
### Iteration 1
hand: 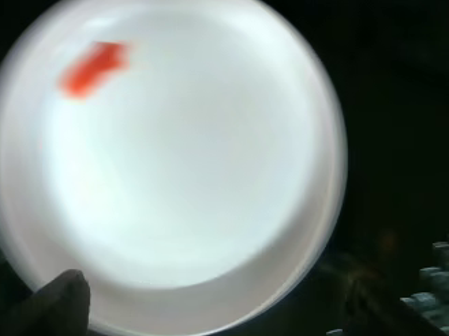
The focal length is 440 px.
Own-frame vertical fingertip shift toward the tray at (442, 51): up
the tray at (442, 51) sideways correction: right: 11 cm

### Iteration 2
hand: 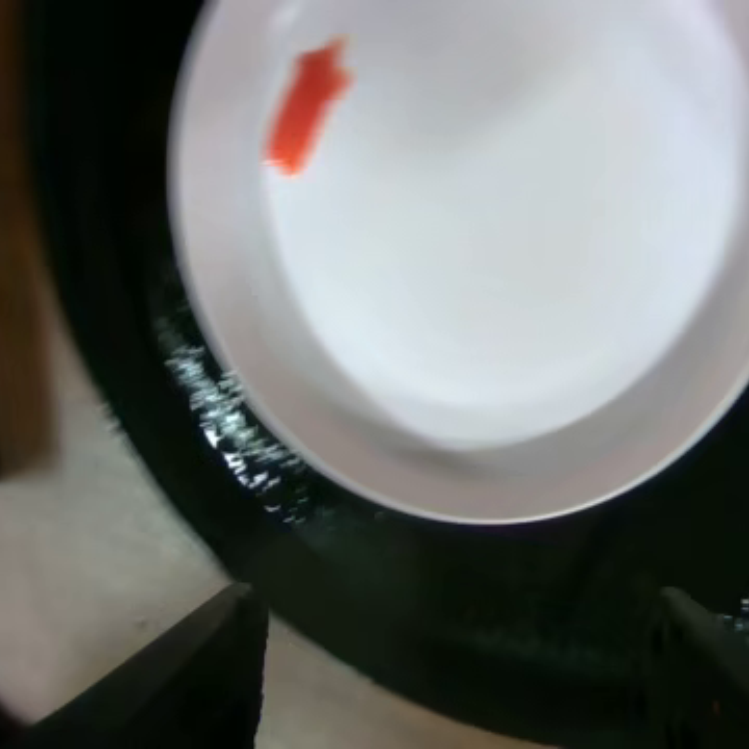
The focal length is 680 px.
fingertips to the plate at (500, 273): right: 1 cm, up: 1 cm and forward: 13 cm
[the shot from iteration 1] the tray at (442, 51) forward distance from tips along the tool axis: 15 cm
